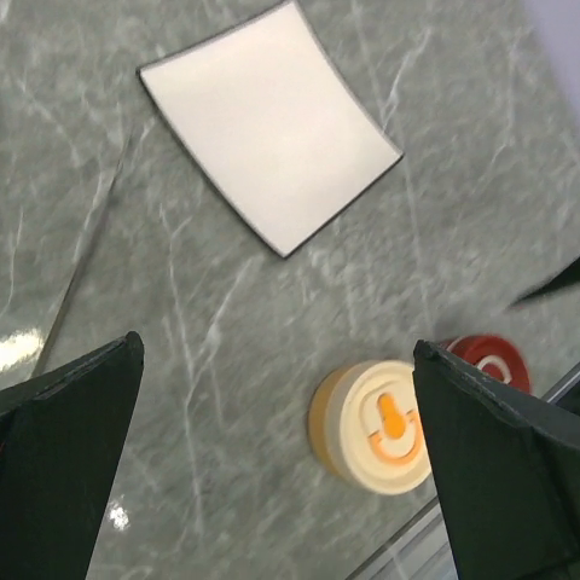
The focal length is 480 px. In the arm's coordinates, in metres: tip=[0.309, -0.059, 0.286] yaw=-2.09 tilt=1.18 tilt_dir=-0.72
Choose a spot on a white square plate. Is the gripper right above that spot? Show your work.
White square plate: at (270, 139)
Spot straight below the gripper: (141, 388)
Error right in the image: about 0.100 m
Error up in the image: about 0.248 m
Image right, in the arm's axes = (cos(yaw), sin(yaw)) = (cos(-2.09), sin(-2.09)) = (-0.496, -0.868)
Image up, in the arm's axes = (-sin(yaw), cos(yaw)) = (0.868, -0.496)
Move = error right * image right + error up * image up = 0.100 * (-0.496, -0.868) + 0.248 * (0.868, -0.496) = (0.166, -0.210) m
Target = tip + move = (0.309, -0.059) + (0.166, -0.210) = (0.475, -0.269) m
Distance to move = sqrt(0.166^2 + (-0.210)^2) = 0.268 m
Lined up (within 0.02 m)? 0.268 >= 0.02, so no
